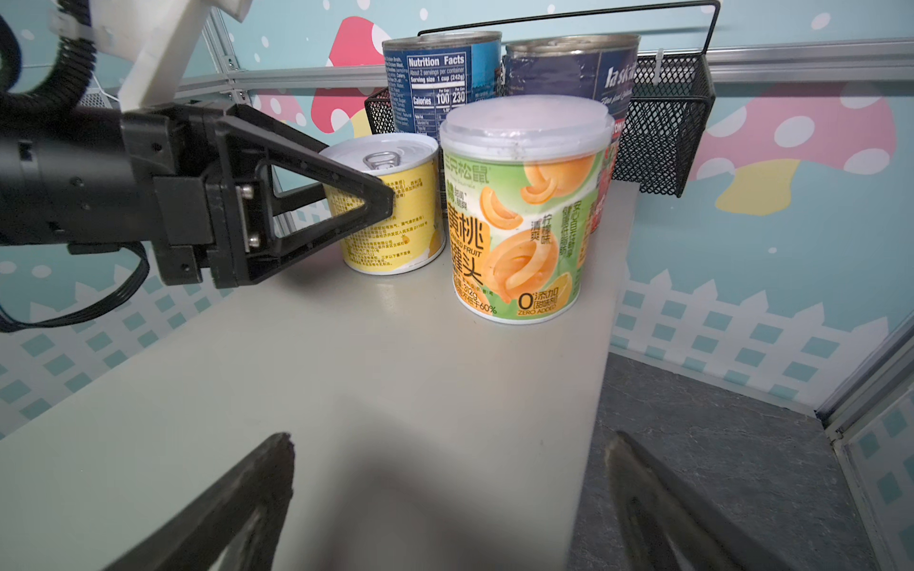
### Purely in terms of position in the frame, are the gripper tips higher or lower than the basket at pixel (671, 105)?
lower

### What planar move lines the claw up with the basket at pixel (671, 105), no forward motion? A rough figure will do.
19 centimetres to the right, then 8 centimetres up

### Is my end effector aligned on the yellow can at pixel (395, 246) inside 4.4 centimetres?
yes

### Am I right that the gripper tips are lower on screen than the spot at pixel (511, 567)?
no

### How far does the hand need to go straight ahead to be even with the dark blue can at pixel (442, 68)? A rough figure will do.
approx. 17 centimetres

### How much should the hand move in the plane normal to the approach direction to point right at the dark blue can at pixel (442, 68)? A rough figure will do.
0 centimetres to the left, then 10 centimetres up

